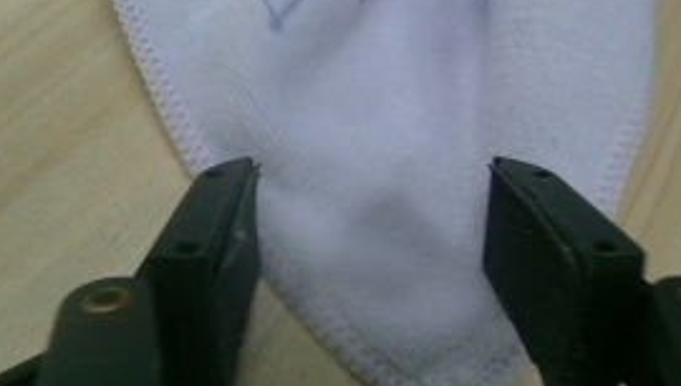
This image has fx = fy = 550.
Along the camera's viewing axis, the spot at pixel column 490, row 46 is 13.8 cm out.
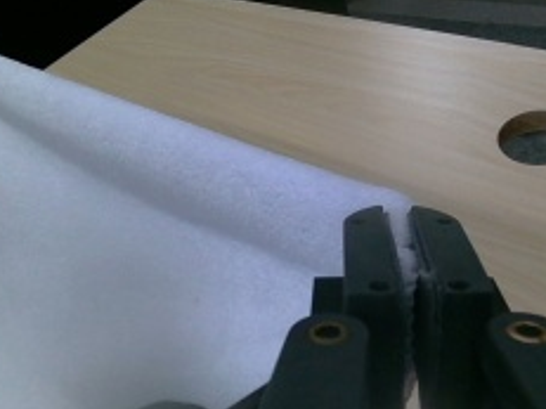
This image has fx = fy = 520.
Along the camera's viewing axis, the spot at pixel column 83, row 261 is 25.6 cm out.
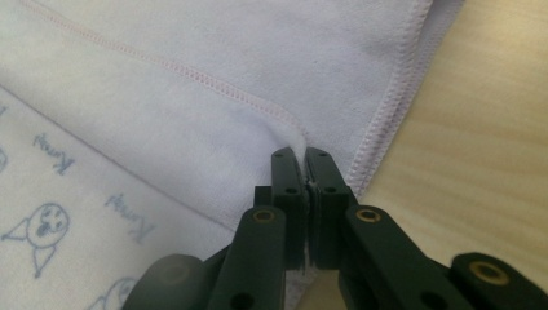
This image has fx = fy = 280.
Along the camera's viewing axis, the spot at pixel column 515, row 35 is 13.8 cm out.
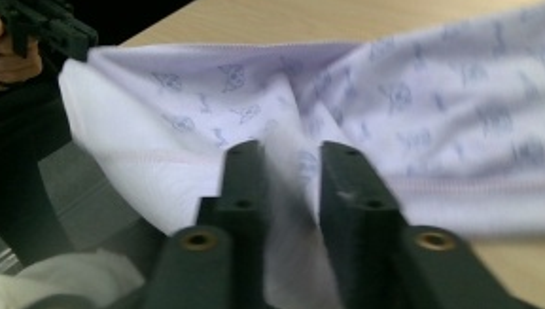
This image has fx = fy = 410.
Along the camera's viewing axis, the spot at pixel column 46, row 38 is 36.7 cm out.
